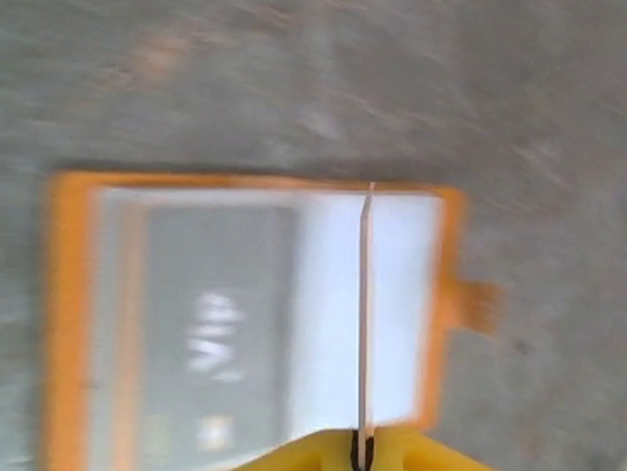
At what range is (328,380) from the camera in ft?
0.832

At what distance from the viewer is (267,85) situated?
230 millimetres

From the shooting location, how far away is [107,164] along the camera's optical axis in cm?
20.1

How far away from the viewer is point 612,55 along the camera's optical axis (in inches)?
14.17

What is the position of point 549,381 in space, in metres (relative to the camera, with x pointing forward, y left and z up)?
(0.368, -0.132, -0.082)

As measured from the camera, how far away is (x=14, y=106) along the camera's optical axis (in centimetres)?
18.4

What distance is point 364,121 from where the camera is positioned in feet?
0.849

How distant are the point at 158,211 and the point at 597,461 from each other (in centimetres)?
34.5

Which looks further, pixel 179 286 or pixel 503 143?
pixel 503 143

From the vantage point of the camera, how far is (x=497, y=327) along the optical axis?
0.330 metres

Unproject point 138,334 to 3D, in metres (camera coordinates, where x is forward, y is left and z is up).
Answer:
(0.205, 0.053, -0.030)

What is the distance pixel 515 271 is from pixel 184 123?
0.637ft

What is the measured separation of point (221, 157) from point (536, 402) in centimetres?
23.7

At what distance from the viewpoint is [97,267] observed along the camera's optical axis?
0.647ft

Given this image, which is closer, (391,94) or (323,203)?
(323,203)

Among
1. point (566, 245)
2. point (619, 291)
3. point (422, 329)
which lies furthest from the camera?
point (619, 291)

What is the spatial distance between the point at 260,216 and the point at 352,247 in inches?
1.62

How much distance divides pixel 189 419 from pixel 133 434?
19 millimetres

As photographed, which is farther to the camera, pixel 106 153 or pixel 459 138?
pixel 459 138

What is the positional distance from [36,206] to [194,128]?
0.176ft

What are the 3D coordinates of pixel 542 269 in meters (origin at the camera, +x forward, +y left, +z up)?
(0.349, -0.122, -0.018)

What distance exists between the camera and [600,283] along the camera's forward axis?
0.387 metres

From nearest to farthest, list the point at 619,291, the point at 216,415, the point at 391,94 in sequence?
1. the point at 216,415
2. the point at 391,94
3. the point at 619,291
